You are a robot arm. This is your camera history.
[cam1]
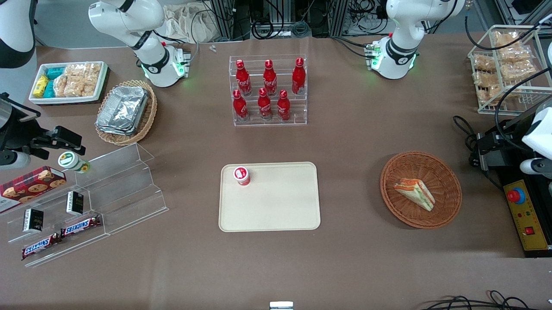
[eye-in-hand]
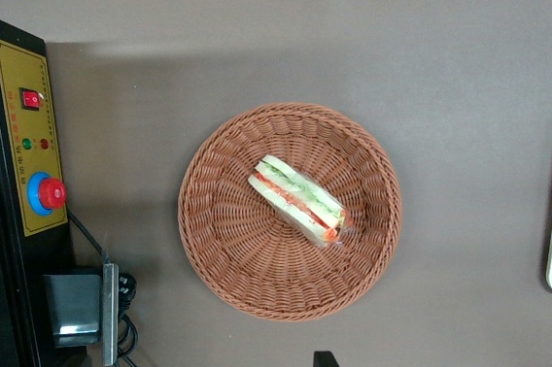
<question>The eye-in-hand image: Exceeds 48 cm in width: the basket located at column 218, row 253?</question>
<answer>No.</answer>
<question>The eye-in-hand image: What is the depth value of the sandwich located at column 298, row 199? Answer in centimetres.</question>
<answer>I'd estimate 44.8 cm.</answer>
